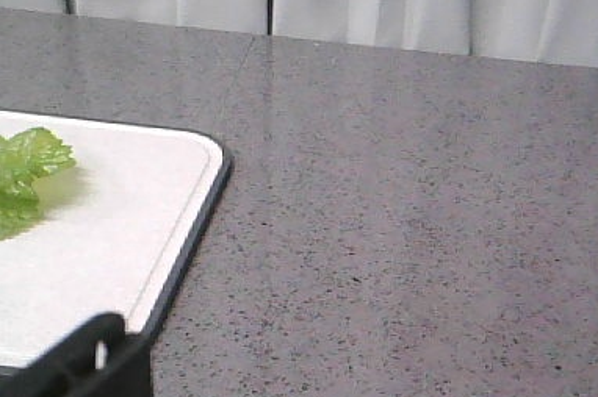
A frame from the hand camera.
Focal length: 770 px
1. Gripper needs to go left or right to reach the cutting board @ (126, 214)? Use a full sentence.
For alignment with the cutting board @ (126, 214), the direction of travel is left.
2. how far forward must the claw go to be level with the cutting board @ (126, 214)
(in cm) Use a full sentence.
Depth-wise, along the approach, the cutting board @ (126, 214) lies in front of the fingers by 34.3 centimetres.
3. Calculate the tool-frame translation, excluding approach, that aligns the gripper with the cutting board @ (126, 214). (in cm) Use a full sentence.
It's 16.8 centimetres left and 13.8 centimetres down in the gripper's frame.
